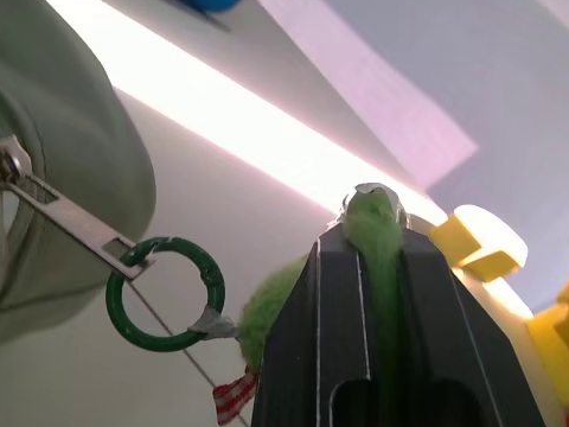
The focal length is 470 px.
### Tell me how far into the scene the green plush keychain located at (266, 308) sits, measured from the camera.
Approximately 9.2 cm.

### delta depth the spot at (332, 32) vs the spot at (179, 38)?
Approximately 33.8 cm.

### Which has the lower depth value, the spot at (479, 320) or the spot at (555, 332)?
The spot at (479, 320).

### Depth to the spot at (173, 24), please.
Approximately 45.1 cm.

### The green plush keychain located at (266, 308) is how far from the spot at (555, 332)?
Approximately 55.2 cm.

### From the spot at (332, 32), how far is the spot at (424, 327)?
Approximately 78.6 cm.

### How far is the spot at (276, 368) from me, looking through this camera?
Approximately 6.2 cm.

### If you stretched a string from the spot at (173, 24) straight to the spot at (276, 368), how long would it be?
Approximately 45.1 cm.

